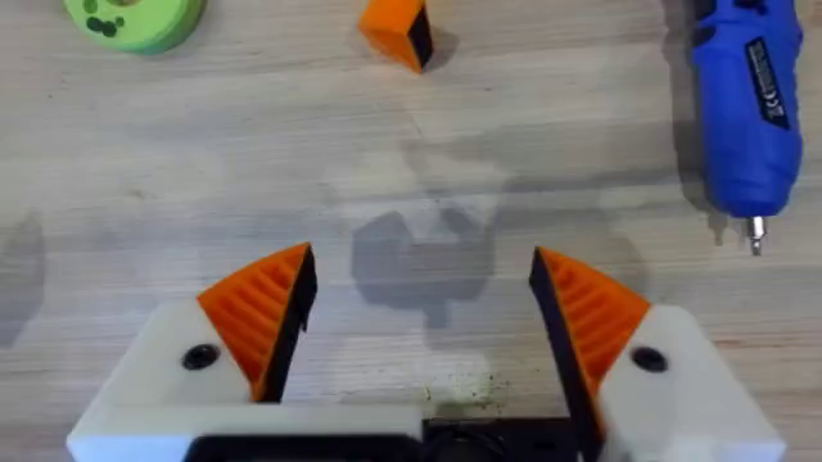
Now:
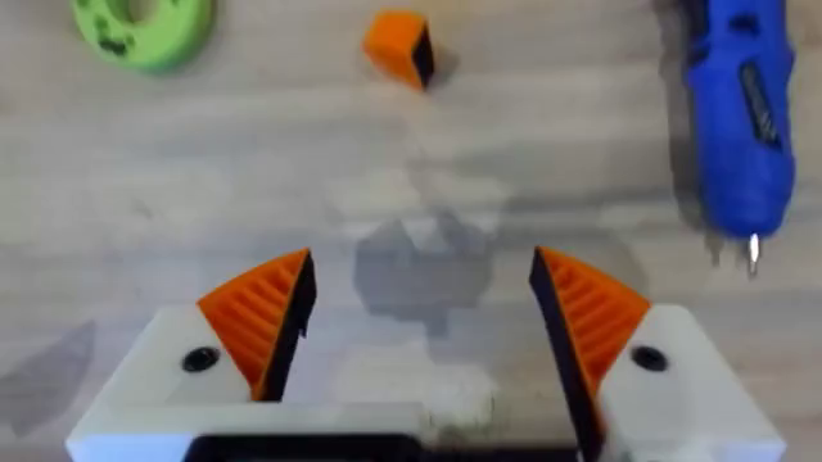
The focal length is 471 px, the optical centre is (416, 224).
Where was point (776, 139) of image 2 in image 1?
[783, 117]
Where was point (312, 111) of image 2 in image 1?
[308, 92]
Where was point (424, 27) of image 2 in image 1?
[422, 8]
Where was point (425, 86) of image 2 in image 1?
[423, 67]
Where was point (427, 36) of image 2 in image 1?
[424, 17]
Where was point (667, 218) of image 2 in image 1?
[669, 198]
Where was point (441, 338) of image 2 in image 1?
[440, 328]
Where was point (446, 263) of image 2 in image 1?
[445, 247]
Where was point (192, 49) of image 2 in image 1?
[184, 29]
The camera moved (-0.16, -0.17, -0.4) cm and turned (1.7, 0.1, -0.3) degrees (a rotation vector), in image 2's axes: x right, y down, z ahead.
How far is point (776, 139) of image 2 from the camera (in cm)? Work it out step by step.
Match in image 1: (783, 117)
Lens distortion: small
With the camera's turn undone = (783, 117) rotated by (-1.7, -0.1, 0.3) degrees = (780, 134)
Disparity in y = 134 - 139 = -5 px, too small to triangulate
Depth: about 25.5 cm
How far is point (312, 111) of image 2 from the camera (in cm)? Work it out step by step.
Match in image 1: (308, 92)
Lens distortion: small
With the camera's turn undone = (308, 92) rotated by (-1.7, -0.1, 0.3) degrees = (309, 106)
Disparity in y = 106 - 111 = -5 px, too small to triangulate
Depth: about 32.0 cm
